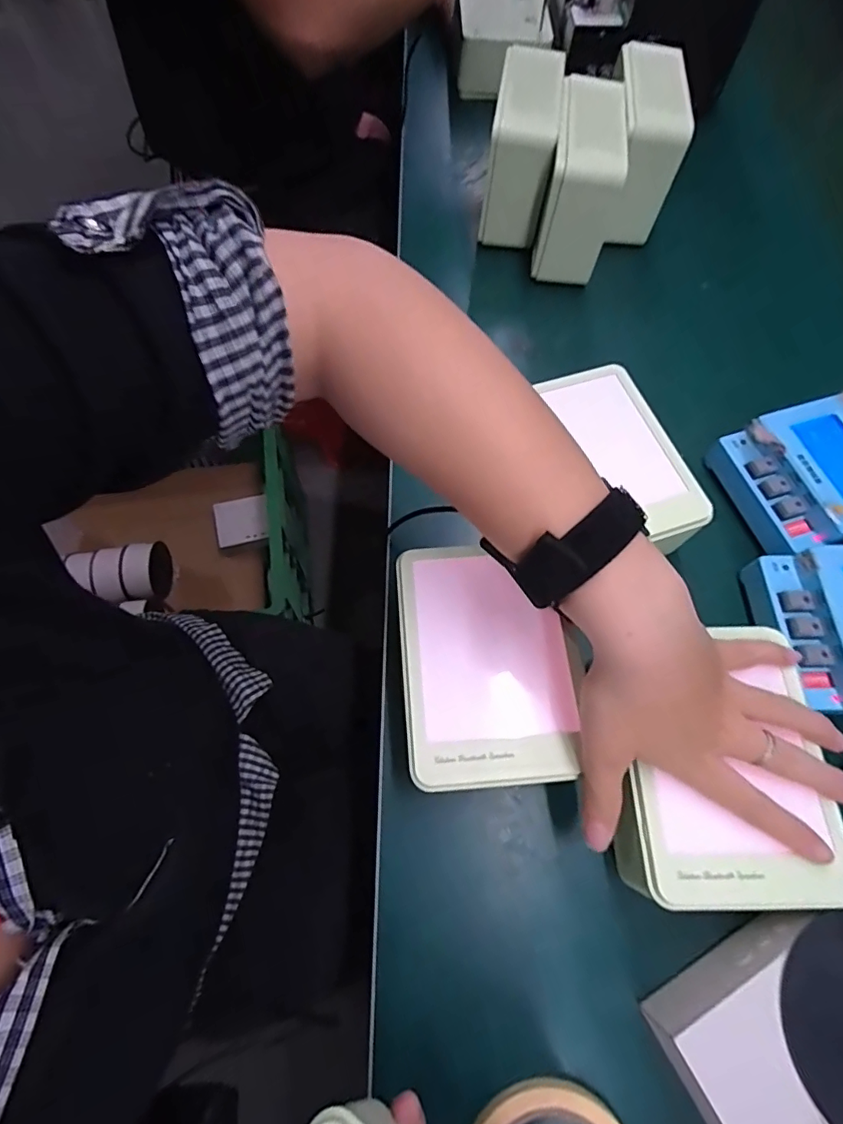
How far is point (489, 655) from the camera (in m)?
0.29
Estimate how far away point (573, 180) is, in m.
0.44
